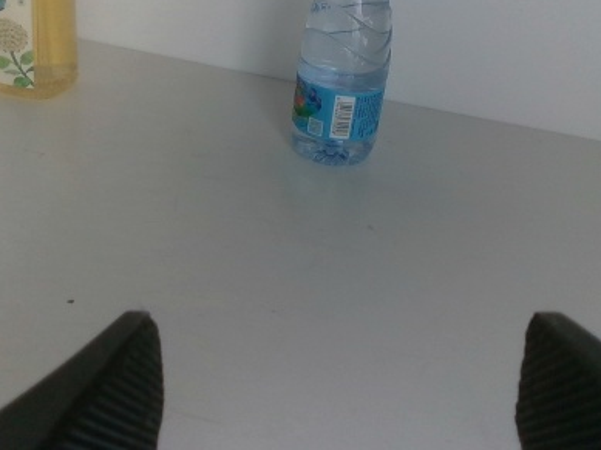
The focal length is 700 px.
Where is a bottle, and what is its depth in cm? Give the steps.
Location: (345, 56)
Edge pixels: (304, 38), (389, 50)
Span in pixels = √((389 - 304)² + (50 - 38)²) = 86 px
Real span ≈ 6.1 cm
Distance from the camera = focal length · real span / span in pixels = 700 · 6.1 / 86 = 49.7 cm
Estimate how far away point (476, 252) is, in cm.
44.6
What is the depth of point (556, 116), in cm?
62.2
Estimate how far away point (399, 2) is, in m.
0.599
